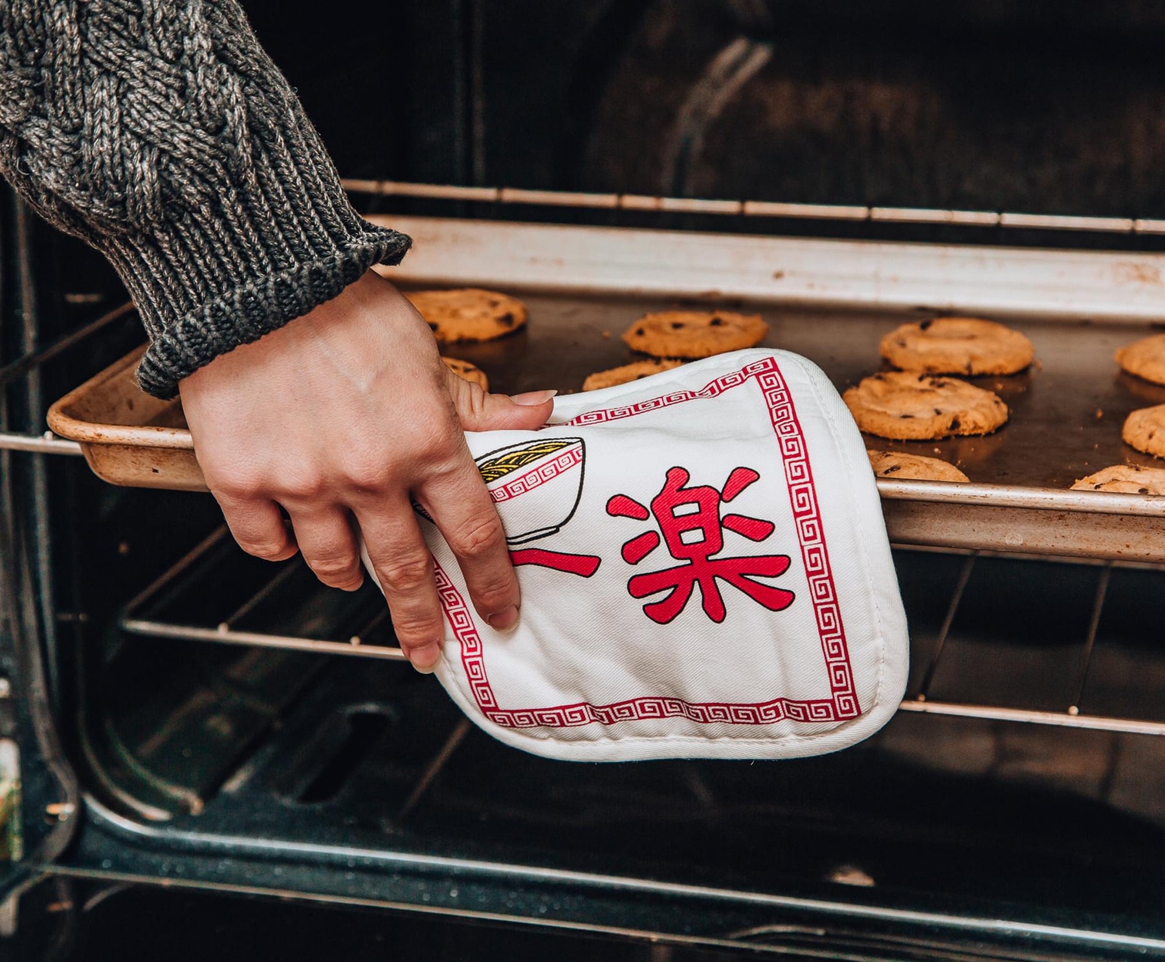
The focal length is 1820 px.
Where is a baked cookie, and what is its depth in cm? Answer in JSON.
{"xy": [923, 406], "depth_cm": 83.1}
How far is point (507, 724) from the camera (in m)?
0.697
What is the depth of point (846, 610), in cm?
64.6
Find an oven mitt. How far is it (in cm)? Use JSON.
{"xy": [687, 573], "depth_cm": 64.9}
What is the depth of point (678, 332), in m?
0.918
